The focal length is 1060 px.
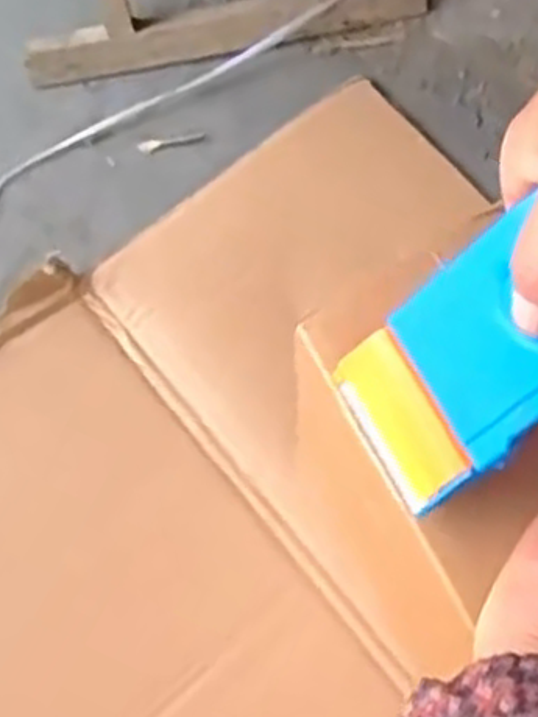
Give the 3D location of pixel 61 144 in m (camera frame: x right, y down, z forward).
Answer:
(-0.138, -0.143, 0.714)

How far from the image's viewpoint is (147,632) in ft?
2.007

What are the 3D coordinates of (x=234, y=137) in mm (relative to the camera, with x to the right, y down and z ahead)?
(-24, -150, 716)

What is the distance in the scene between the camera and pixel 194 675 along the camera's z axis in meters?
0.609

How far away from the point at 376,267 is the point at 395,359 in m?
0.309

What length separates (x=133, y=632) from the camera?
0.610 m

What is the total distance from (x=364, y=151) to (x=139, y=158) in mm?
149

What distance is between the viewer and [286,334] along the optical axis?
0.656 meters

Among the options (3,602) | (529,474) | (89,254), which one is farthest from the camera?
(89,254)

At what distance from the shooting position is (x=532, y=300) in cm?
30.9

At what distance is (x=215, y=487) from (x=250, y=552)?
4.1cm

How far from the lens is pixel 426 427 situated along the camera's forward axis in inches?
14.51

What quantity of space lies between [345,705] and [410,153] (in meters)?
0.333

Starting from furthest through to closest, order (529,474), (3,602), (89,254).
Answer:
(89,254), (3,602), (529,474)

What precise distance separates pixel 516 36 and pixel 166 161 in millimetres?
258

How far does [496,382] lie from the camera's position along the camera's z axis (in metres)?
0.345

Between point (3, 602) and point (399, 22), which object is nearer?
point (3, 602)

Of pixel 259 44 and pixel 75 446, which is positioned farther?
pixel 259 44

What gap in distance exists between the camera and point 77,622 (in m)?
0.608

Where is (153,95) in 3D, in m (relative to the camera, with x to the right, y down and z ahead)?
(-0.079, -0.178, 0.714)

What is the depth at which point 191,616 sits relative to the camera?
61.8 cm

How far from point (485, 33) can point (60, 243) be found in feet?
1.050
